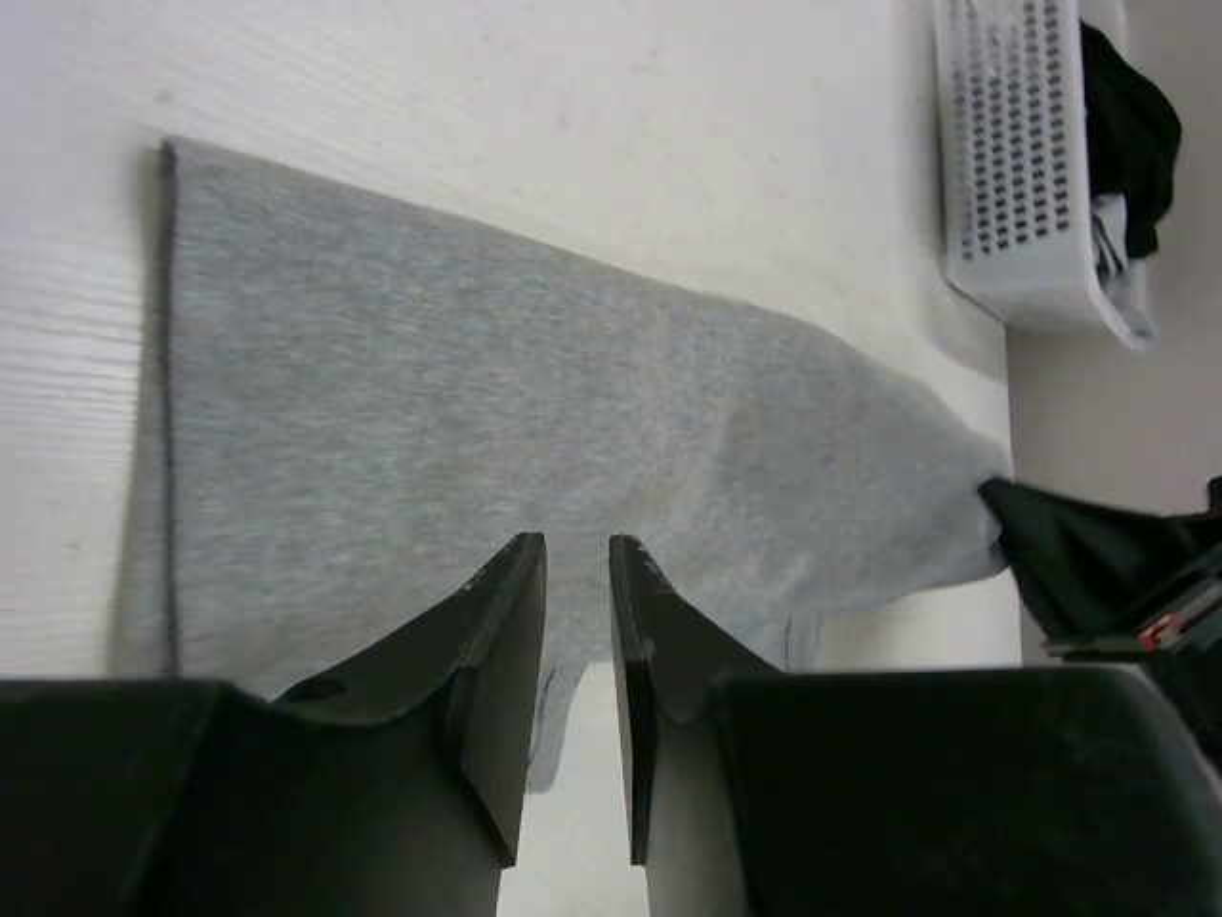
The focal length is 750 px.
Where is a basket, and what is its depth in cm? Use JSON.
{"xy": [1012, 90], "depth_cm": 54.0}
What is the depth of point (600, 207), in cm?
30.7
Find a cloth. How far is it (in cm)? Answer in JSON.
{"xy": [1135, 128], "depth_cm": 58.3}
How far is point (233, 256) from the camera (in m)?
0.20
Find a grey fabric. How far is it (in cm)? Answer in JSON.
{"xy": [405, 386], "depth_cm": 23.7}
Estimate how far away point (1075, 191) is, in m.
0.50
